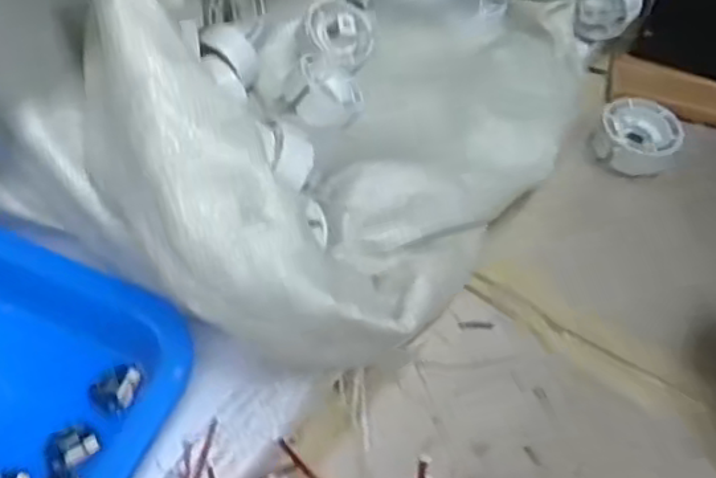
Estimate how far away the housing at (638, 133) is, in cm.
55.2
